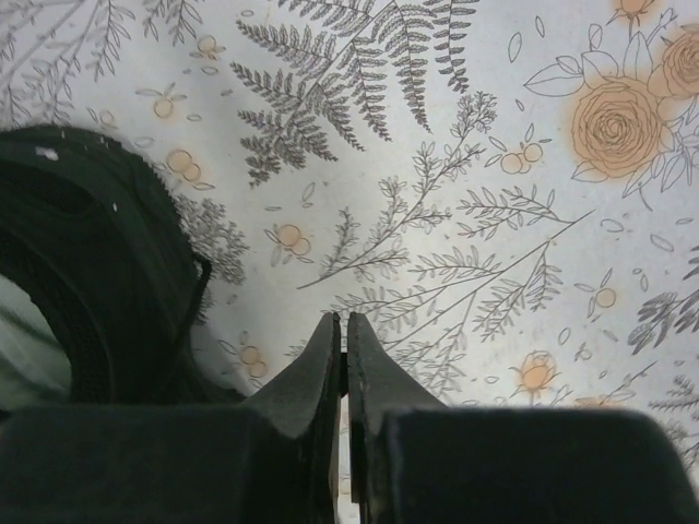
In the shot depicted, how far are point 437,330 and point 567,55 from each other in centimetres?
13.5

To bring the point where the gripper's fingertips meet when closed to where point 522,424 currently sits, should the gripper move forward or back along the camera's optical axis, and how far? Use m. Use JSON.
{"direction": "back", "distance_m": 0.116}

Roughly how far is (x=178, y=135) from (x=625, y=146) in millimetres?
200

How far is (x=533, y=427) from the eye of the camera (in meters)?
0.033

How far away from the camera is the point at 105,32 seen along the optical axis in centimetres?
20.7

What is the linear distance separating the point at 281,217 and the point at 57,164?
0.090 meters

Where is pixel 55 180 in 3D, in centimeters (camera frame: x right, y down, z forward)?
(-9.9, -2.7, 15.8)

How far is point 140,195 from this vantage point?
19.1 centimetres

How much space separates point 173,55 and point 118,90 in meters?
0.029

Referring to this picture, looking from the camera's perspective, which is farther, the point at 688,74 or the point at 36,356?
the point at 688,74

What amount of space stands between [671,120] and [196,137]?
0.694 feet

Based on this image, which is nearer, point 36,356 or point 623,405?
point 36,356

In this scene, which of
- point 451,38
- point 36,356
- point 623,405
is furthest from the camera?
point 623,405

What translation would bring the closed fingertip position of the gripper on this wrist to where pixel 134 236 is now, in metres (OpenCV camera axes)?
(-0.078, -0.029, 0.025)

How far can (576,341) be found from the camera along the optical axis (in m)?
0.222

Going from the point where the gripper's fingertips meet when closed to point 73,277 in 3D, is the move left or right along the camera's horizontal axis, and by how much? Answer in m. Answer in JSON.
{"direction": "left", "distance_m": 0.086}

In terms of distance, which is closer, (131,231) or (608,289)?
(131,231)

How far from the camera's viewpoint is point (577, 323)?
0.725 ft

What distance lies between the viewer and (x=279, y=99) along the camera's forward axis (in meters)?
0.210

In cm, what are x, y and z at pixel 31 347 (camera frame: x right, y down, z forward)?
(-10.7, 2.9, 15.6)

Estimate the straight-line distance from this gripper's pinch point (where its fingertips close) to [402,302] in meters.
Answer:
0.077

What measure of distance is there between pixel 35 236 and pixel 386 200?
13.5cm

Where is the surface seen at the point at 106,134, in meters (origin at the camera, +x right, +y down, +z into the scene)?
(-0.110, -0.058, 0.213)

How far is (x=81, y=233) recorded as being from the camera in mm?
156

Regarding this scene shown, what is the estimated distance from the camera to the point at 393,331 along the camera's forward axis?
223mm

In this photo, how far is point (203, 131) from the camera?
8.35 inches

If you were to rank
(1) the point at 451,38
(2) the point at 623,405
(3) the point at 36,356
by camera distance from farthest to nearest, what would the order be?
1. (2) the point at 623,405
2. (1) the point at 451,38
3. (3) the point at 36,356
